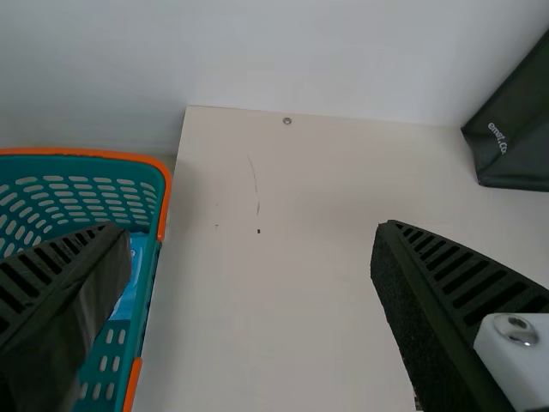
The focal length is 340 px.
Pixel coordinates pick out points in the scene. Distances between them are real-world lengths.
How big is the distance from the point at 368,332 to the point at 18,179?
0.514 metres

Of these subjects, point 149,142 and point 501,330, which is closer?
point 501,330

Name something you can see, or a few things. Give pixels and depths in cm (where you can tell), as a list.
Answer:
- basket (152, 257): 37.9 cm
- blue packet (133, 281)

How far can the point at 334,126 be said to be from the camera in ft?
1.867

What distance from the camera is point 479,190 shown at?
532 mm

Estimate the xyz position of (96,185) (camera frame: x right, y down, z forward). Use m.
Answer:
(-0.264, -0.022, 0.493)

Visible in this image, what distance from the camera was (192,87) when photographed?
0.528 m

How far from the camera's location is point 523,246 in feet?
1.602

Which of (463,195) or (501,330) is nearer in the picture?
(501,330)

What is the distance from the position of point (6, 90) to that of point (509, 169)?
2.619 feet

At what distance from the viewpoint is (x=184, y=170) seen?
498mm

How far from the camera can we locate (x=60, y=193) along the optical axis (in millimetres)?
504

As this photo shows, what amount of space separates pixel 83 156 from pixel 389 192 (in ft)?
1.448

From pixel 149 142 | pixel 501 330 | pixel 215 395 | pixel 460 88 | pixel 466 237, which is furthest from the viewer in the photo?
pixel 149 142

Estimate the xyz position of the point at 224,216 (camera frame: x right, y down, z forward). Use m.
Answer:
(-0.070, 0.022, 0.467)

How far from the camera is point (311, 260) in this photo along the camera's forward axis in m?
0.447

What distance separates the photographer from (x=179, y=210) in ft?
1.526

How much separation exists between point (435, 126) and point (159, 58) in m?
0.474
